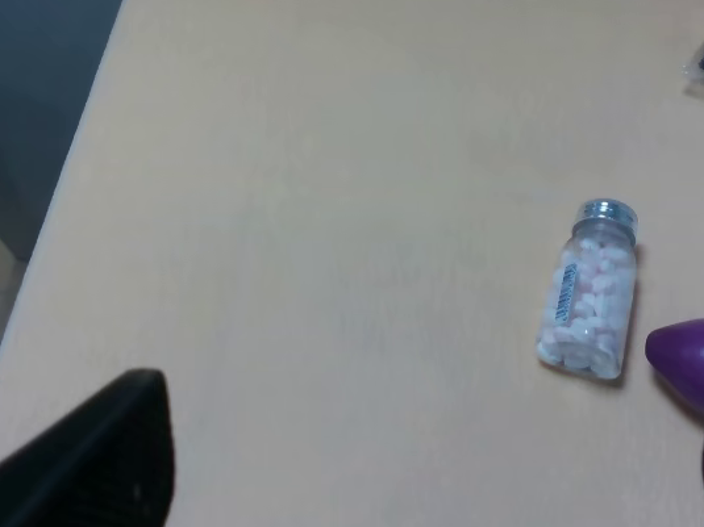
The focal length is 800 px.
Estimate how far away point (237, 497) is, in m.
0.361
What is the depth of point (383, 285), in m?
0.429
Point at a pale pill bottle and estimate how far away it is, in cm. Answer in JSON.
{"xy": [582, 339], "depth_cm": 37.9}
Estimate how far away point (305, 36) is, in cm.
54.5
